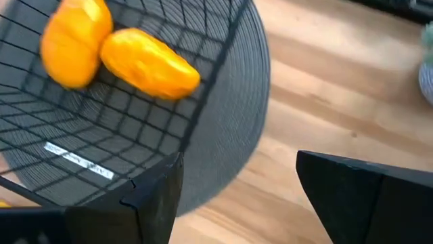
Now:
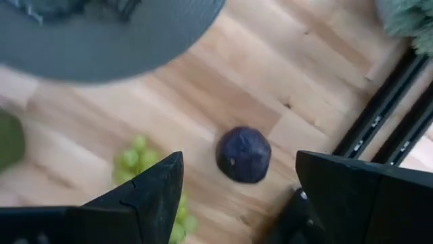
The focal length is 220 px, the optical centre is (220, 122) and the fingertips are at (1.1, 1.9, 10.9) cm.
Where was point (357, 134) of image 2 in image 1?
out of view
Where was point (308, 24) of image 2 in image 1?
[353, 126]
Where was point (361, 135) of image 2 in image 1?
out of view
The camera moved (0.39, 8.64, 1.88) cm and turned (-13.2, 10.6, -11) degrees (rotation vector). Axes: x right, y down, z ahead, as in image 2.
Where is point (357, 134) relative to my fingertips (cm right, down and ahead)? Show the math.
Same point in image 1: out of view, so can't triangulate
Depth by eye ≈ 27.6 cm
Right of the camera ≈ 17.4 cm
Down from the camera ≈ 1.5 cm
Offset = (right, down, depth) − fingertips = (17.4, 1.5, 27.6) − (1.1, 1.9, 10.9) = (16.3, -0.4, 16.7) cm
Between the fingers? no
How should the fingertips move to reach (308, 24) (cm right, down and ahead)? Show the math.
Same point in image 1: (353, 126)
Lens distortion: small
Without the rotation = (353, 126) rotated by (13.2, -10.6, 11) degrees = (305, 97)
Parallax in y = 97 − 24 = 73 px
Pixels from centre = 97 − 122 = -25 px
Depth = (focal length × move down − pixels from centre × move ahead) ÷ parallax = (220 × 8.64 − (-25) × 1.88) ÷ 73 = (1900.8 − (-47)) ÷ 73 = 1947.8 ÷ 73 = 26.7 cm
Right of the camera ≈ 10.7 cm
Down from the camera ≈ -12.1 cm
Offset = (right, down, depth) − fingertips = (10.7, -12.1, 26.7) − (1.1, 1.9, 10.9) = (9.6, -14.0, 15.8) cm
Between the fingers? no
